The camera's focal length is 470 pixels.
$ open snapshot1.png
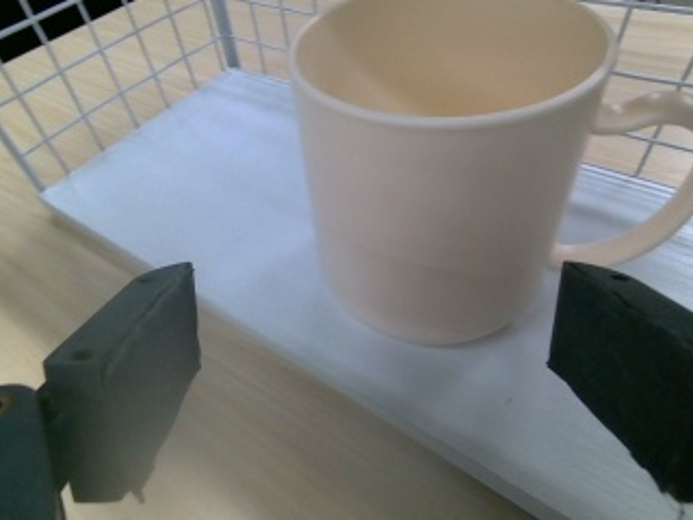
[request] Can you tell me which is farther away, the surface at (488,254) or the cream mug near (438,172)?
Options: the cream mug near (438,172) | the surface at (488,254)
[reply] the surface at (488,254)
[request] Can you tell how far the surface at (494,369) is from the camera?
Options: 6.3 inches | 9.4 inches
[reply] 6.3 inches
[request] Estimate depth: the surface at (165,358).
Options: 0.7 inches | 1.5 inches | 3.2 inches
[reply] 3.2 inches
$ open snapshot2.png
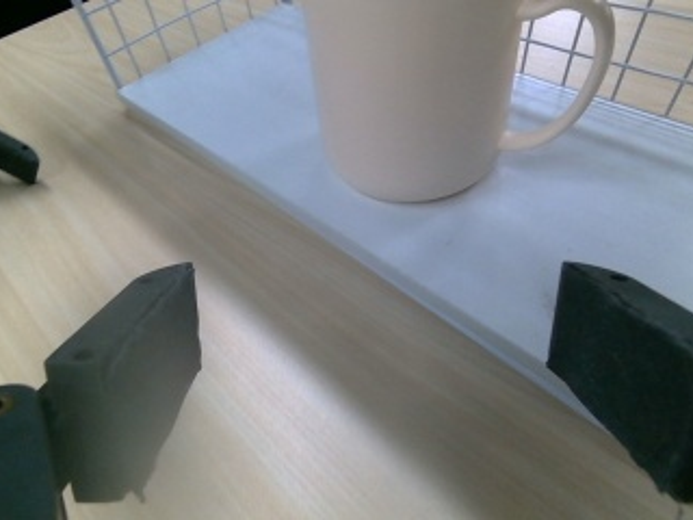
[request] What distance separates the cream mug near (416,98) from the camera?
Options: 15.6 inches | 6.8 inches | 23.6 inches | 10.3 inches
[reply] 6.8 inches
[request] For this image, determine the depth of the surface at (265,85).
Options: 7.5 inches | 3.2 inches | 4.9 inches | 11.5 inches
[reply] 11.5 inches
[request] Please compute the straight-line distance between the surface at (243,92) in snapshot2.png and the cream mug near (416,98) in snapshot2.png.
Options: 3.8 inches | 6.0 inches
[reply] 6.0 inches
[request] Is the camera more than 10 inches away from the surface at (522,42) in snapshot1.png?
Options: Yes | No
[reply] No
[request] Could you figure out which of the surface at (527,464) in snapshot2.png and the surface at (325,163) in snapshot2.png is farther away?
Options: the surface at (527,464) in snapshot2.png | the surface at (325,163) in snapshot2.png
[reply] the surface at (325,163) in snapshot2.png
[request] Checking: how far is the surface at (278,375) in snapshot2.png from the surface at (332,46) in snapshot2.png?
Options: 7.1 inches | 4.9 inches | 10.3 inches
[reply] 4.9 inches
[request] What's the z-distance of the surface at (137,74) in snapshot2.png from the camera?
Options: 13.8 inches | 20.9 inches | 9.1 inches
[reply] 13.8 inches
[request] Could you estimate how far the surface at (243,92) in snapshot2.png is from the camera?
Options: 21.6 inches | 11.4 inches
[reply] 11.4 inches
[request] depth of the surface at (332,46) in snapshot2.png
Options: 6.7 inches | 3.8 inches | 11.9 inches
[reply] 6.7 inches
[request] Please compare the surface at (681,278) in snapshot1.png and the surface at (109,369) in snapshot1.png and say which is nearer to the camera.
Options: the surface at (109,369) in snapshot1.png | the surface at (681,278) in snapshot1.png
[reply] the surface at (109,369) in snapshot1.png
